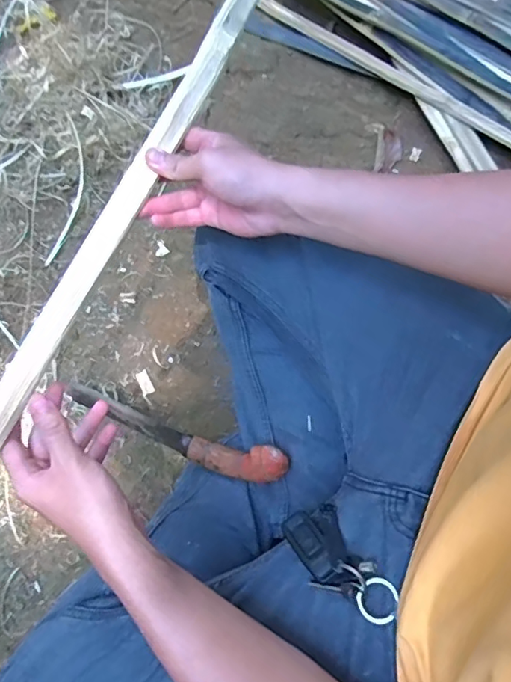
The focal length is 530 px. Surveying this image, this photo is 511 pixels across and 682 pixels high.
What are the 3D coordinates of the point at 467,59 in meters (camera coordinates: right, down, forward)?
(0.341, -0.453, 0.857)

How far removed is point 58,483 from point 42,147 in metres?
0.653

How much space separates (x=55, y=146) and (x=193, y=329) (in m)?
0.381

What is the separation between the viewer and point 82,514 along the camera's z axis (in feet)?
1.312

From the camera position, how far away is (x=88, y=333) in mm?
785

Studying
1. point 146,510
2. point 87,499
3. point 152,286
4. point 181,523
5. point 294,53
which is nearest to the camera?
point 87,499

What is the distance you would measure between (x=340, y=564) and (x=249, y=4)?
502 millimetres

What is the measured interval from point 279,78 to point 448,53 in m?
0.279

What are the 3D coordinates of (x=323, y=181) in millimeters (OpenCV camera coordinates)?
(54, -127, 422)

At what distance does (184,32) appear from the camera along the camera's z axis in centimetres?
100.9

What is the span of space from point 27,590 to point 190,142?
57.1cm

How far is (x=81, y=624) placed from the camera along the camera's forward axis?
46.3 cm

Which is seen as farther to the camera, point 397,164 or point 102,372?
point 397,164

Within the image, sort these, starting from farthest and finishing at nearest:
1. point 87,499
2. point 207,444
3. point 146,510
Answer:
point 146,510, point 207,444, point 87,499

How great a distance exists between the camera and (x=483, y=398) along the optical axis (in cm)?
44.9

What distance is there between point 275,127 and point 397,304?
0.511 m

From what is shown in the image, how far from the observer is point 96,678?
42.6 centimetres

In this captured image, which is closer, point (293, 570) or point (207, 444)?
point (293, 570)

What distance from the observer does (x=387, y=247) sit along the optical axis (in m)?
0.419

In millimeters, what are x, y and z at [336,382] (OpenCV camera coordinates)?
(79, 41, 518)

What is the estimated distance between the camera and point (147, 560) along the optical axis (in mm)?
394

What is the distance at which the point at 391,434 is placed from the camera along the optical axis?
18.69 inches

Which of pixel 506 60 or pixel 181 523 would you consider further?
pixel 506 60
